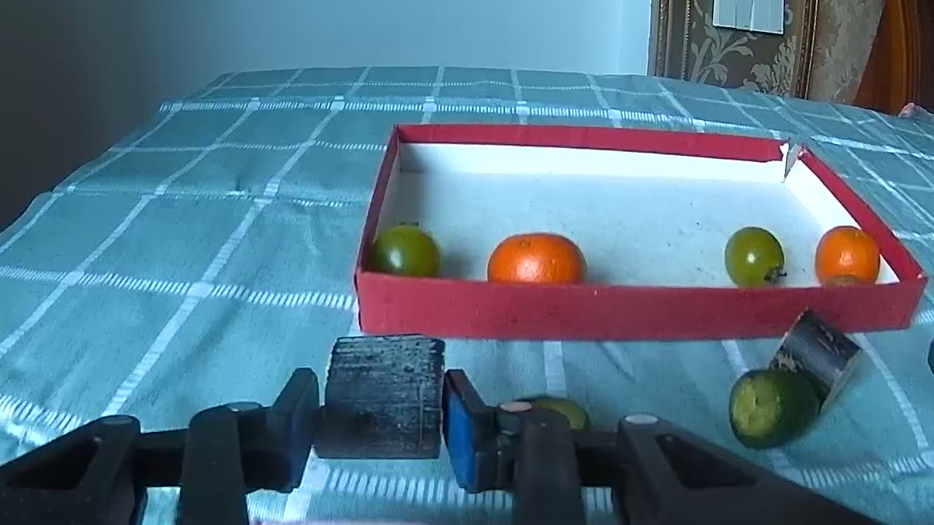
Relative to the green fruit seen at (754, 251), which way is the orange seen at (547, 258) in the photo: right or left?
Left.
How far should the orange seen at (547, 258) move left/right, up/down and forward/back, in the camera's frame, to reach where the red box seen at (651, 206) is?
Right by 0.106 metres, up by 0.030 metres and forward by 0.111 metres.
